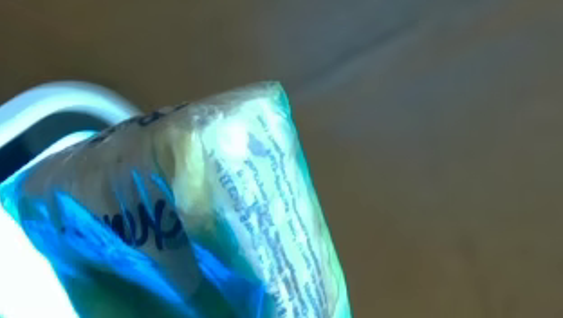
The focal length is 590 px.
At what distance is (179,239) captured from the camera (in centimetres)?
8.6

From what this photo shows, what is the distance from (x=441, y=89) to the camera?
17.3 centimetres

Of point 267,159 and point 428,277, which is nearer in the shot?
point 267,159

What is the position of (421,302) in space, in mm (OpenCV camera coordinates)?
(51, 52, 212)

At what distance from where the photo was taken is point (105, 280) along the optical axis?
0.315 feet

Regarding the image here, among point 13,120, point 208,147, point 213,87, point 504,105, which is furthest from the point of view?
point 213,87

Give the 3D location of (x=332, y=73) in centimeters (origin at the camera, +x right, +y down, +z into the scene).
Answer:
(1.6, -2.6, 18.1)

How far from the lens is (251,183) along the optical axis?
3.46 inches

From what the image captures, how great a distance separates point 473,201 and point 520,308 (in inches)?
1.81

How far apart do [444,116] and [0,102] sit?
16.2 cm

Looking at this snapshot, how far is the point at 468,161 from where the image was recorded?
0.594 feet

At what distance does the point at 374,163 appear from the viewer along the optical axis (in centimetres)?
19.1

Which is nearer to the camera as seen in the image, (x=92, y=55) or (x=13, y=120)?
(x=13, y=120)

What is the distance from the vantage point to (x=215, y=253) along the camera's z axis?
0.08 meters

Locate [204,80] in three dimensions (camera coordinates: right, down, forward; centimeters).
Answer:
(-2.5, -2.6, 19.5)

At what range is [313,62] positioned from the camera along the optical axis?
181mm

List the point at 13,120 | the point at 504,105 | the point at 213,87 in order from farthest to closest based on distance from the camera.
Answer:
the point at 213,87
the point at 504,105
the point at 13,120

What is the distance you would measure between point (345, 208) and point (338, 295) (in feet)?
0.33

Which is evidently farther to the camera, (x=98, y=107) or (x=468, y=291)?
(x=468, y=291)

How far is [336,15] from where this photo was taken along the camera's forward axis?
0.17 m

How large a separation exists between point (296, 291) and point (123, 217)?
2.8 centimetres
